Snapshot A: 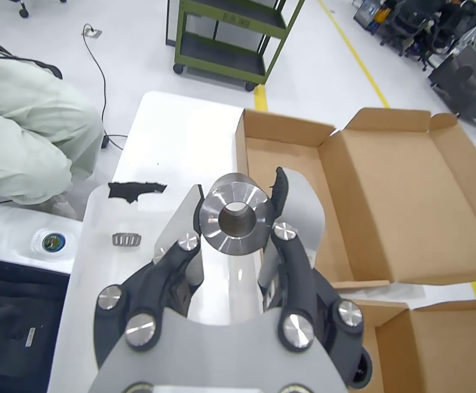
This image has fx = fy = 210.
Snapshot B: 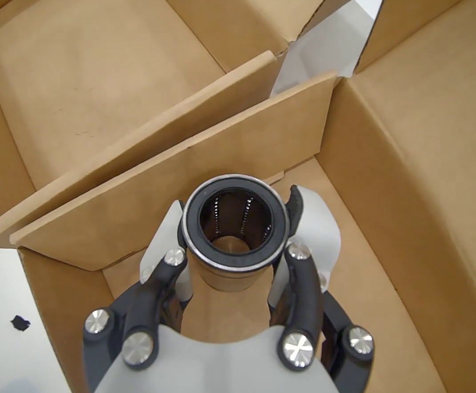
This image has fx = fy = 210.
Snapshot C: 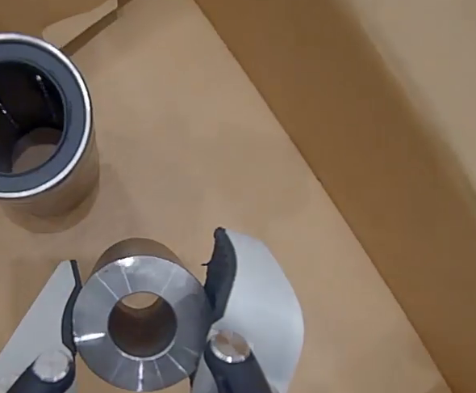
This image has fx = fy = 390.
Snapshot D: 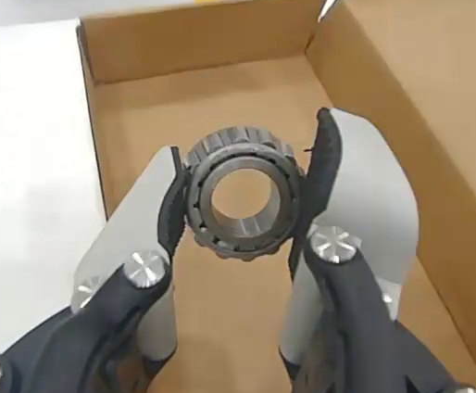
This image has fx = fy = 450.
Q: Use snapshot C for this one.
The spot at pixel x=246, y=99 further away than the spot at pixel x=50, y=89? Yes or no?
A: Yes.
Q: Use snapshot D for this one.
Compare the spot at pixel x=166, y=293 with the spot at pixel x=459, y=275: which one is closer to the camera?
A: The spot at pixel x=166, y=293.
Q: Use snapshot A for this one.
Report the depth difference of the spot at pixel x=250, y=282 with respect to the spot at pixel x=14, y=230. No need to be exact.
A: -14 cm.
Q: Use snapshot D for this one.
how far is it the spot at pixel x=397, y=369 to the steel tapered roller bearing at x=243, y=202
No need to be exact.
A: 25 cm.
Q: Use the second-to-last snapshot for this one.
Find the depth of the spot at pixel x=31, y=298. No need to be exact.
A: 16 cm.
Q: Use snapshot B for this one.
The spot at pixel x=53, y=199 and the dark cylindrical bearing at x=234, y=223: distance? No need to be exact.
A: 10 cm.
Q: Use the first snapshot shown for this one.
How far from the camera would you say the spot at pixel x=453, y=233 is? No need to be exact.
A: 34 cm.
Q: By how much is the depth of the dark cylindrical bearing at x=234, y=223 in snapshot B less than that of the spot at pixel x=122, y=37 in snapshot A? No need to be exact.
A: 128 cm.
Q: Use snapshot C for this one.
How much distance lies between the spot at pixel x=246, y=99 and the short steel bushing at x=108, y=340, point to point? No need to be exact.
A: 13 cm.
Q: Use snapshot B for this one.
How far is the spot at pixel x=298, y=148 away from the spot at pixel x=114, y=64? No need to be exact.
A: 19 cm.
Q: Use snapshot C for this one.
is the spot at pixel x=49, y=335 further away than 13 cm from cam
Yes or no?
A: No.
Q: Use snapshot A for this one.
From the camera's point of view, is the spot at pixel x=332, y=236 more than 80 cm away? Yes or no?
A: No.
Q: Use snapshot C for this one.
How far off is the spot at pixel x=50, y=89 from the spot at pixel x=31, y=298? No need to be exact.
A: 10 cm.
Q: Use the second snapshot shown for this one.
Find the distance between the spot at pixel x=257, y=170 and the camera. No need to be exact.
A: 15 cm.
